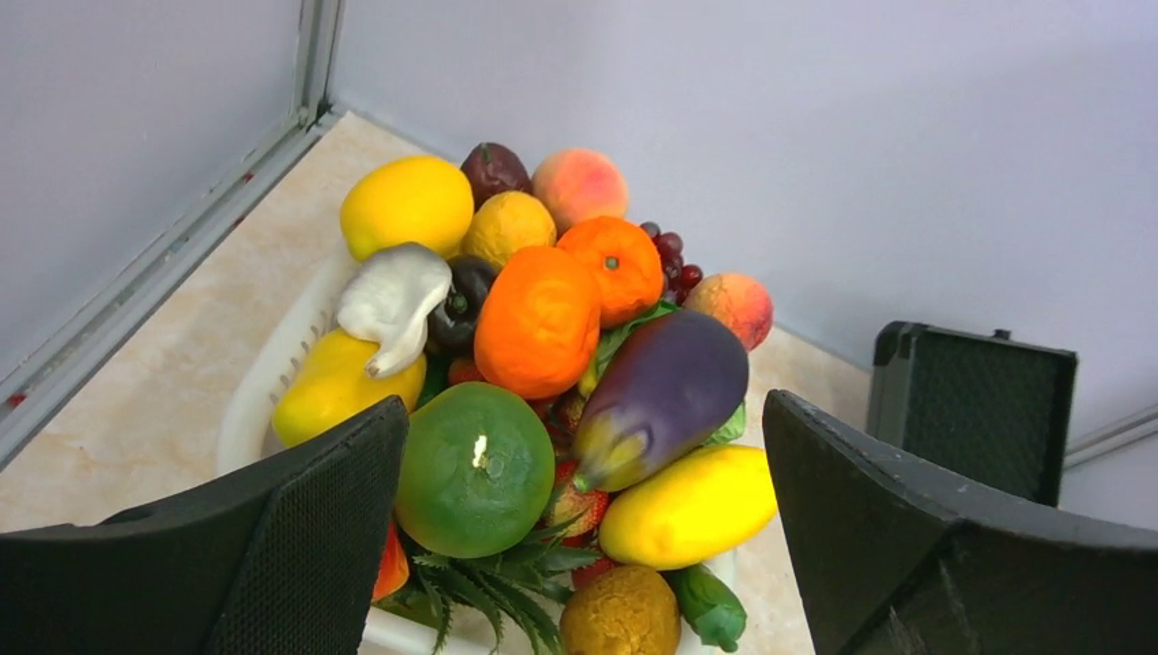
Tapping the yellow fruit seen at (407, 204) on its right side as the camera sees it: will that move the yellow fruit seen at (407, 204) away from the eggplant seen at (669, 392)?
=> yes
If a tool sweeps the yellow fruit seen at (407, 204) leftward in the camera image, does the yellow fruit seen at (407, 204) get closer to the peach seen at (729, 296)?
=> no
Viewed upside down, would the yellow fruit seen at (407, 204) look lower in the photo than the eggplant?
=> yes
